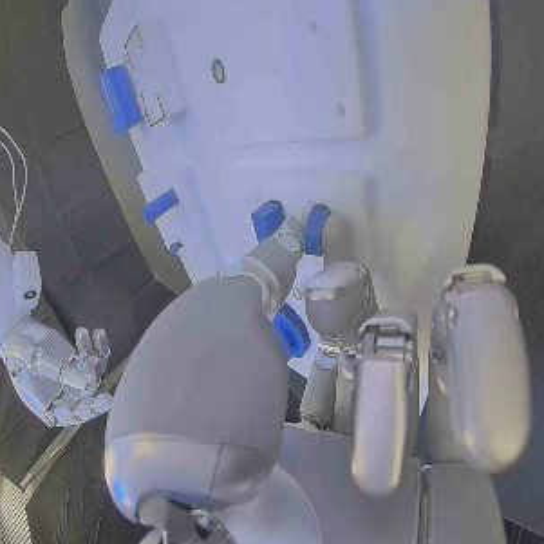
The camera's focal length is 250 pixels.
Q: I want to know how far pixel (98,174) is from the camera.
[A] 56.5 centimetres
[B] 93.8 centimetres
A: B
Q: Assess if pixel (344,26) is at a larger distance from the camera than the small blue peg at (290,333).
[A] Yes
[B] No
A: B
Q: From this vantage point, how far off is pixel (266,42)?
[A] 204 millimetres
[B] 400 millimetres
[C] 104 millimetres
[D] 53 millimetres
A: C
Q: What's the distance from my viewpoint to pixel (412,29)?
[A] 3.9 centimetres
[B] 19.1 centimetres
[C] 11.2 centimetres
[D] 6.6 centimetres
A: D
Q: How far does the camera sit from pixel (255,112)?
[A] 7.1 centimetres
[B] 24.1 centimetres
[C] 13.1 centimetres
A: C
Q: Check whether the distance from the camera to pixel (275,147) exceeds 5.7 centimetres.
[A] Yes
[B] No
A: A
